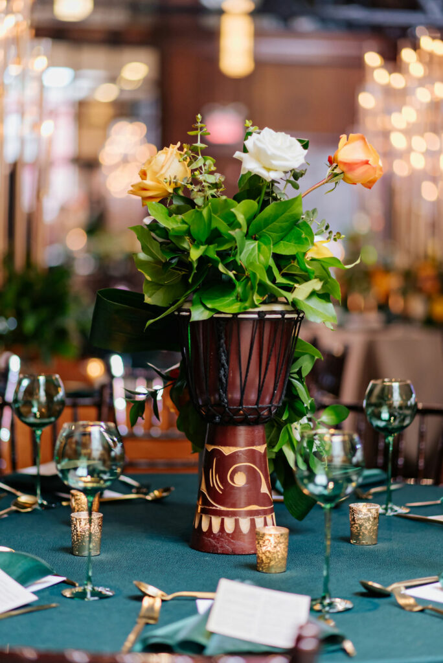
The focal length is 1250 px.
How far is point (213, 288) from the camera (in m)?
1.877
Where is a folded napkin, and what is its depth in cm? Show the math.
Pixel: (214, 642)
Edges: (138, 640), (343, 638)
Apparent size = sqrt((343 - 138)^2 + (640 - 638)^2) = 205 px
True size ≈ 24.1 cm
Distance = focal length * true size / apparent size = 1250 * 24.1 / 205 = 147.0 cm
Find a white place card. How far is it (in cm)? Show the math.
Pixel: (258, 614)
Edges: (213, 607), (306, 620)
Apparent size = sqrt((306 - 213)^2 + (620 - 607)^2) = 94 px
True size ≈ 11.3 cm
Distance = focal length * true size / apparent size = 1250 * 11.3 / 94 = 150.3 cm
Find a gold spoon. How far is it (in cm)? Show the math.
Pixel: (169, 597)
Edges: (135, 586), (214, 597)
Apparent size = sqrt((214 - 135)^2 + (597 - 586)^2) = 80 px
True size ≈ 10.5 cm
Distance = focal length * true size / apparent size = 1250 * 10.5 / 80 = 164.1 cm
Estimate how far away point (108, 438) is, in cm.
166.4
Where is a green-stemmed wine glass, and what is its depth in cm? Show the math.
Pixel: (328, 487)
Edges: (328, 612), (329, 429)
Apparent size = sqrt((329 - 328)^2 + (612 - 429)^2) = 183 px
True size ≈ 23.7 cm
Distance = focal length * true size / apparent size = 1250 * 23.7 / 183 = 161.9 cm
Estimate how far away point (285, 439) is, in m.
2.023
